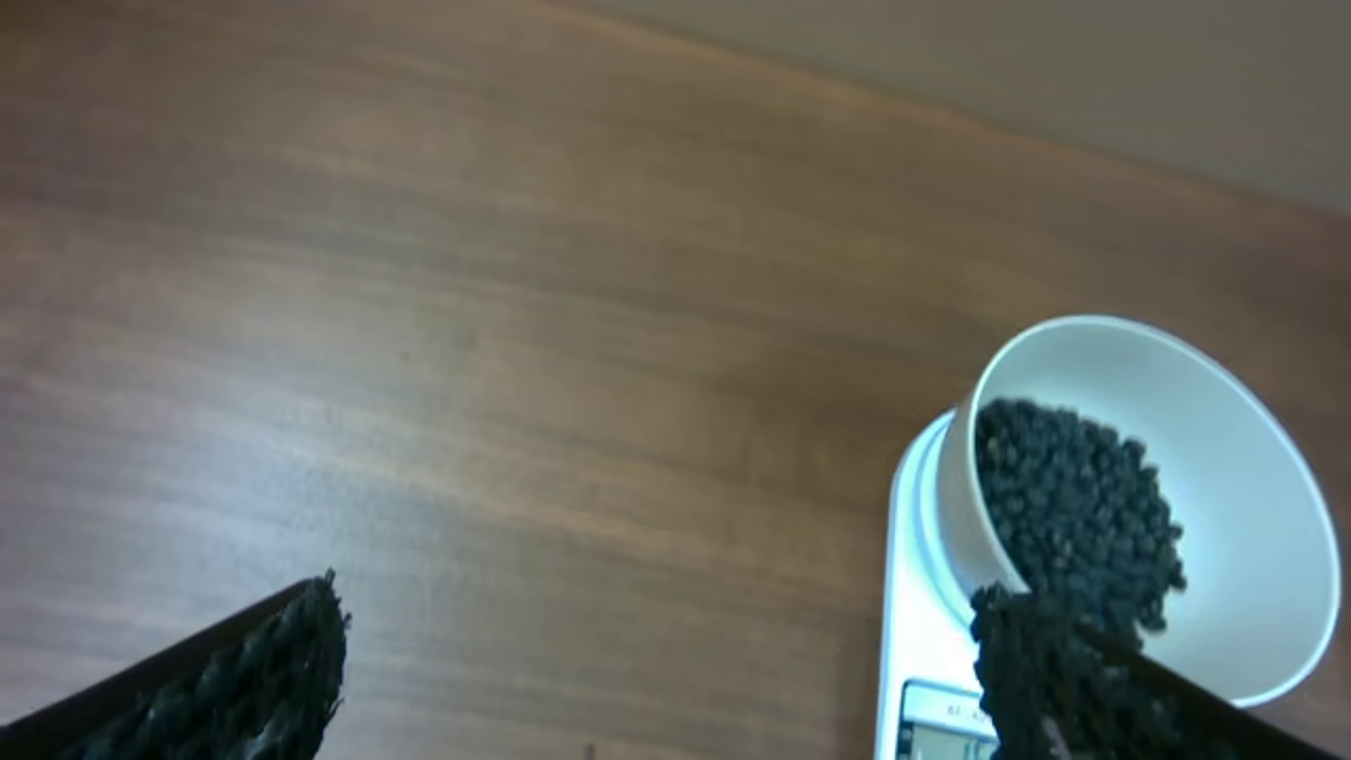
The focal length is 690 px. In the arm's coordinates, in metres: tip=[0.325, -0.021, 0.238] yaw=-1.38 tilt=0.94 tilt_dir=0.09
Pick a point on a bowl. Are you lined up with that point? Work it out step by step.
Bowl: at (1267, 457)
Going straight down, the gripper lands at: (599, 698)
Gap right in the image: about 0.297 m
Gap up in the image: about 0.102 m
Image right, in the arm's axes = (cos(yaw), sin(yaw)) = (cos(-1.38), sin(-1.38)) = (0.190, -0.982)
Image up, in the arm's axes = (-sin(yaw), cos(yaw)) = (0.982, 0.190)
Move = gap right * image right + gap up * image up = 0.297 * (0.190, -0.982) + 0.102 * (0.982, 0.190) = (0.157, -0.272) m
Target = tip + move = (0.325, -0.021) + (0.157, -0.272) = (0.482, -0.293) m
Length of the move = sqrt(0.157^2 + (-0.272)^2) = 0.314 m
Lined up (within 0.02 m)? 0.314 >= 0.02, so no
